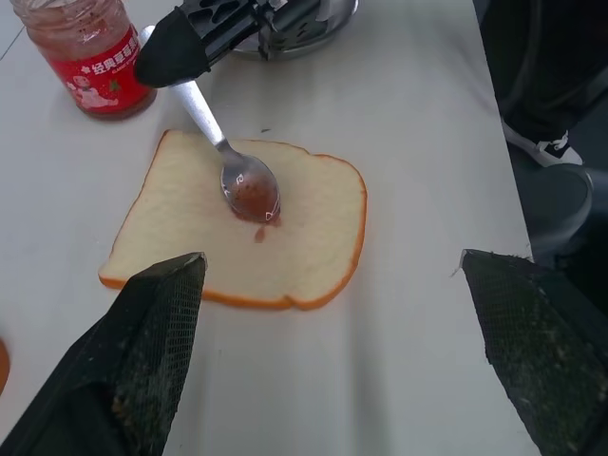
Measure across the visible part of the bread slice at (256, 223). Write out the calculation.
Actual span ≈ 13.8 cm
Endpoints: (133, 205), (363, 239)
Span in pixels = √((363 − 133)² + (239 − 205)²) = 232 px
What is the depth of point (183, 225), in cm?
22.0
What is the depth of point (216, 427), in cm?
17.4
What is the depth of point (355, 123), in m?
0.26
